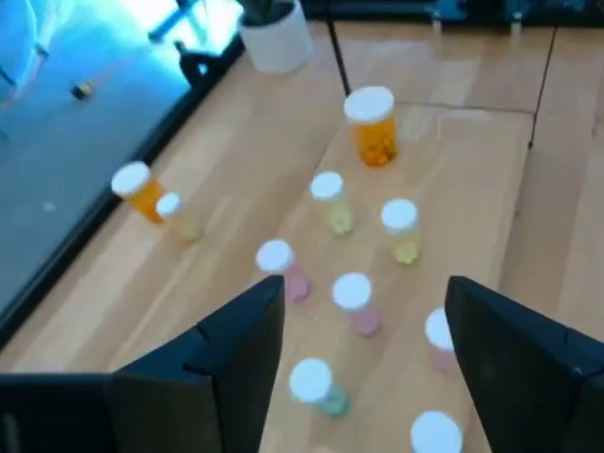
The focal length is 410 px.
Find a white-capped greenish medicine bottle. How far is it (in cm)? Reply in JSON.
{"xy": [316, 390], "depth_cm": 24.3}
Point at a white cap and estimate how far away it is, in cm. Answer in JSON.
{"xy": [369, 101], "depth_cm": 37.0}
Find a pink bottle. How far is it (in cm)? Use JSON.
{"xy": [274, 256], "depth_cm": 30.5}
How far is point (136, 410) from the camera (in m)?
0.04
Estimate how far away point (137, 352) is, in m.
0.41
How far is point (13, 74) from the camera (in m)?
2.82
